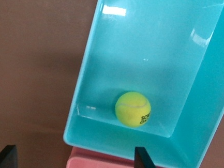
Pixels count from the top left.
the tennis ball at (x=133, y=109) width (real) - 6.7 centimeters
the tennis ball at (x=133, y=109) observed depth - 36.1 centimeters
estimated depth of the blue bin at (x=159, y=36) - 39.0 centimeters
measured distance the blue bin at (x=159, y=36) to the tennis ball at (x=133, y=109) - 15.2 centimeters
